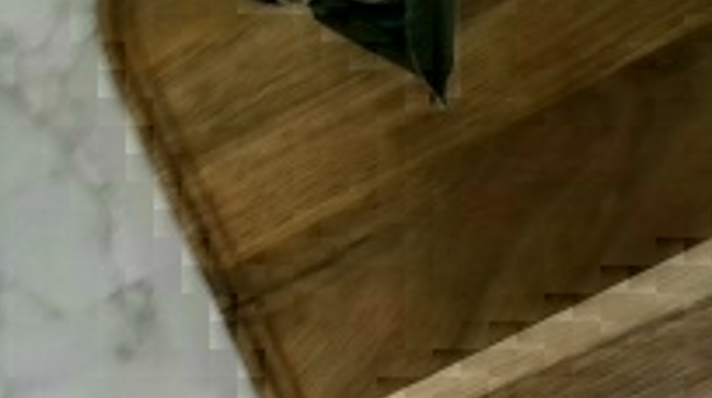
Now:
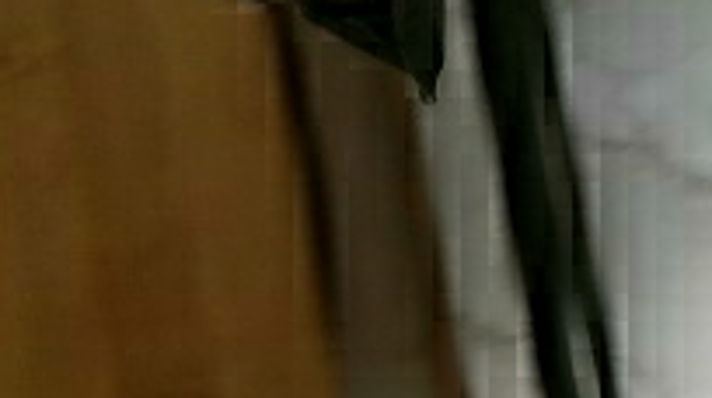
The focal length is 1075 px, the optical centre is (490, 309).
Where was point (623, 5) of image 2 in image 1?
[24, 329]
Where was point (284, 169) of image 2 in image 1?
out of view
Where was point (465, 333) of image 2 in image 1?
out of view
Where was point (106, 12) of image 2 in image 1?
out of view
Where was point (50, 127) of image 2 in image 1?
out of view
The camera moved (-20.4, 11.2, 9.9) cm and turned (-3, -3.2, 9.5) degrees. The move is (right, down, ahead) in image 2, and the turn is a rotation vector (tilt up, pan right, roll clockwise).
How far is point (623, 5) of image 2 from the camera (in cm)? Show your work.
Same point in image 1: (24, 329)
Lens distortion: small
Without the rotation = (24, 329) rotated by (3, 3.2, -9.5) degrees = (99, 343)
Parallax in x = 99 - 623 = -524 px
Pixels from centre = 99 - 490 = -391 px
Depth = (focal length · move right - pixels from centre · move ahead) / parallax = (1075 · (-20.4) - (-391) · 9.9) / (-524) = (-21930 - (-3870.9)) / (-524) = -18059.1 / (-524) = 34.5 cm
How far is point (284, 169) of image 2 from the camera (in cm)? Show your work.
Same point in image 1: out of view, so can't triangulate
Depth by eye ≈ 23.2 cm
